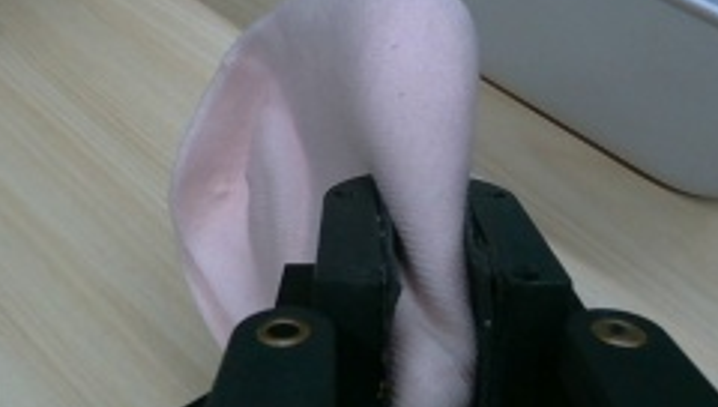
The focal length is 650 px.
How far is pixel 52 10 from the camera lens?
10.67 inches

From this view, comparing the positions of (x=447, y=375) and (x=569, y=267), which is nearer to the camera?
(x=447, y=375)

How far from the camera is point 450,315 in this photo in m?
0.088

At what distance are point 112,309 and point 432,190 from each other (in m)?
0.147

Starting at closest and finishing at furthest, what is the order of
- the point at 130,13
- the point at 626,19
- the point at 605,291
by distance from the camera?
the point at 626,19, the point at 605,291, the point at 130,13

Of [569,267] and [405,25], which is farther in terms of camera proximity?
[569,267]

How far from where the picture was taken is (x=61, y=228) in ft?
0.723

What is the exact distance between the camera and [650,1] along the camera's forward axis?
0.556 ft

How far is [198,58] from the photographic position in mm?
258

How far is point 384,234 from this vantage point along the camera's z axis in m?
0.090

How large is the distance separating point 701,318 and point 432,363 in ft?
0.514

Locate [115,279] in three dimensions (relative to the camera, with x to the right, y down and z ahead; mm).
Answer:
(-79, 25, 211)

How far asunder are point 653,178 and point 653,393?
189 millimetres

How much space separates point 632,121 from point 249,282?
13.2 centimetres

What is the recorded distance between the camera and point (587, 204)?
226 mm

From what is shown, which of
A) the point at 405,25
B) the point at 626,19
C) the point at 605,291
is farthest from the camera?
the point at 605,291

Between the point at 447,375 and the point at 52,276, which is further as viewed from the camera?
the point at 52,276

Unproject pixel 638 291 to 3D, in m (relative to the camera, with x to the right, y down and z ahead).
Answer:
(0.090, 0.029, 0.211)

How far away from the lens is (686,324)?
205mm

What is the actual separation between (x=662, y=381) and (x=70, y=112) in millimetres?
234

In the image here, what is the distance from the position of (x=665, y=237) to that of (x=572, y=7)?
0.086m

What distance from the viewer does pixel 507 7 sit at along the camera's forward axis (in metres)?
0.211

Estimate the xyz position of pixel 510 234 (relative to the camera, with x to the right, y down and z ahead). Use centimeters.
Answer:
(2.0, 0.4, 8.7)
